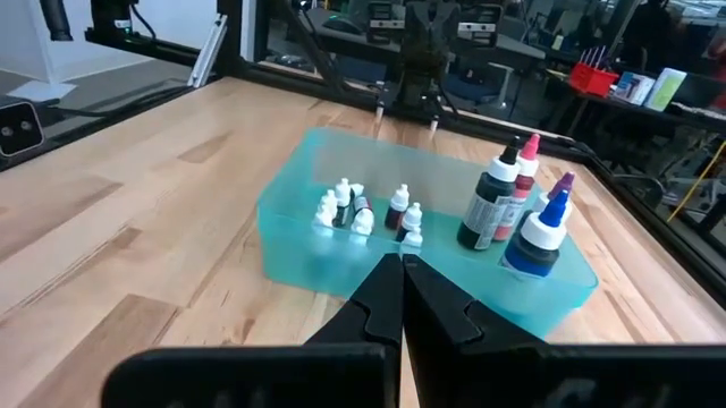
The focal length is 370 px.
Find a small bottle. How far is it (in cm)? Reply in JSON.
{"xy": [399, 200], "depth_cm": 36.9}
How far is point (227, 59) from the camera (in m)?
0.711
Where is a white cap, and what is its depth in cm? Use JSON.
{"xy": [542, 236], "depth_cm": 25.5}
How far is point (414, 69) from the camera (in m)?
0.669
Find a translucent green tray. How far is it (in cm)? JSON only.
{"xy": [321, 264], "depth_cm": 27.4}
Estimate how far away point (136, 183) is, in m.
0.361
